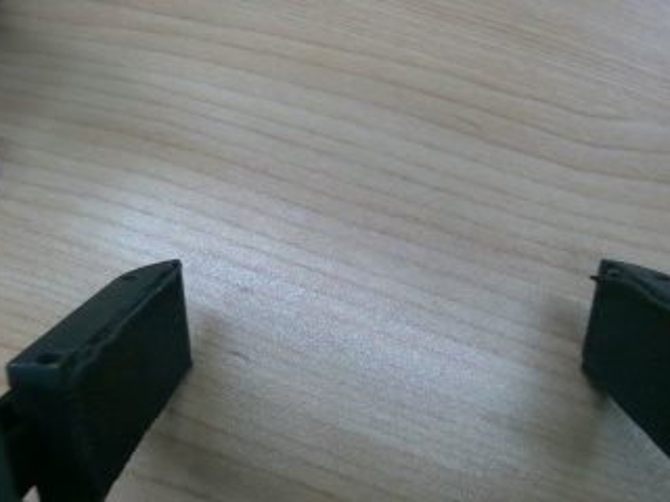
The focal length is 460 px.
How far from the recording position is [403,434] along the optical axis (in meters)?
0.092

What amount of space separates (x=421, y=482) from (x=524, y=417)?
0.99 inches

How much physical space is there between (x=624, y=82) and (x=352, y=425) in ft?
0.395

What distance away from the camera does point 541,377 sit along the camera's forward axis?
0.314 ft

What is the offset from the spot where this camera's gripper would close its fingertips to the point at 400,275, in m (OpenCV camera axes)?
(0.004, -0.001, -0.006)

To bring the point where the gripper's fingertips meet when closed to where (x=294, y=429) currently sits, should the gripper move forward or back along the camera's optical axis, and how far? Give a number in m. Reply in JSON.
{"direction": "back", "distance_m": 0.019}

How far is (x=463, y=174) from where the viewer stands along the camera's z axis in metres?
0.116

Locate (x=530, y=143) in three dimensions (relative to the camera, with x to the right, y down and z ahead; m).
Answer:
(0.052, -0.029, 0.119)

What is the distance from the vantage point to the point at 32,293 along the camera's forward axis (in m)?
0.107

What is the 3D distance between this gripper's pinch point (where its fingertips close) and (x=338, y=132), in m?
0.041

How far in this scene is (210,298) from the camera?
4.14 inches

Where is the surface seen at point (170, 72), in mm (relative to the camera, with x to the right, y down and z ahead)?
(-48, -52, 133)

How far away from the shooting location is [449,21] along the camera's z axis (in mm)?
138

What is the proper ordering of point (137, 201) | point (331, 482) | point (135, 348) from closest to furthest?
point (135, 348) → point (331, 482) → point (137, 201)

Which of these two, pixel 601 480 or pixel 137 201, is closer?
pixel 601 480

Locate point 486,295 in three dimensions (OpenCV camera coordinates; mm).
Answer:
(35, 10, 103)

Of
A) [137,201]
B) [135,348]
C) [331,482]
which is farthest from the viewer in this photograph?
[137,201]

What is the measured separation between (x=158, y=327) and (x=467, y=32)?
12.1 centimetres

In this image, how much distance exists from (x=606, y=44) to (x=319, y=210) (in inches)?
3.99

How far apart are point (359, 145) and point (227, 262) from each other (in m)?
0.046

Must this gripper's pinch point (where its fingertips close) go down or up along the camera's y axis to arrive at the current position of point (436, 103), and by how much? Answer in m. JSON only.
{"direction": "up", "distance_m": 0.047}

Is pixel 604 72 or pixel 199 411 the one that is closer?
pixel 199 411

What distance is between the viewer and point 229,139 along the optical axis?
123 millimetres

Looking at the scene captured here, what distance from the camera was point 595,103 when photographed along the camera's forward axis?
124 millimetres

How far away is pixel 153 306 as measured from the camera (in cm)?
7.4

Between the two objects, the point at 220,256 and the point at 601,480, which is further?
the point at 220,256

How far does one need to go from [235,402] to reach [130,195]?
5.9 cm
